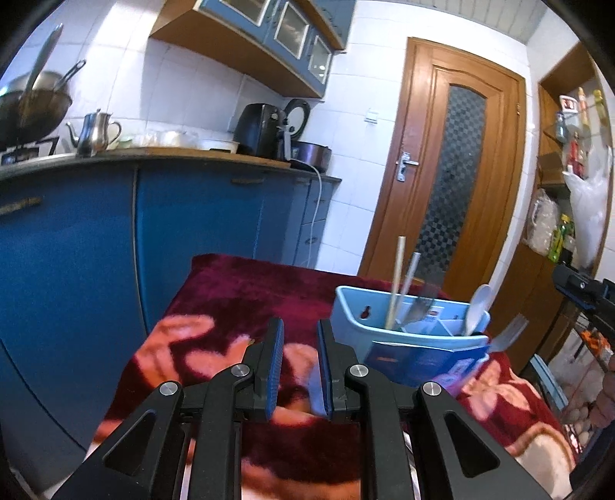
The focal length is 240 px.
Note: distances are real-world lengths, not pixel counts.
How long would a straight line from pixel (211, 132) to pixel (320, 125) be? Round it.

71 centimetres.

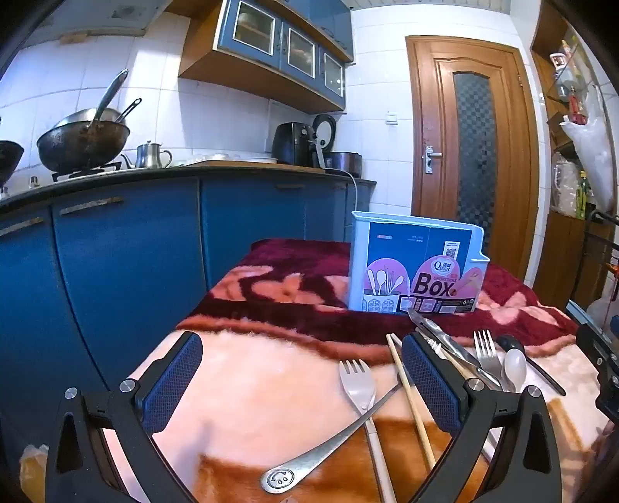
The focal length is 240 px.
How long would a straight line from pixel (479, 152) to pixel (234, 441) be? Round it.

162 centimetres.

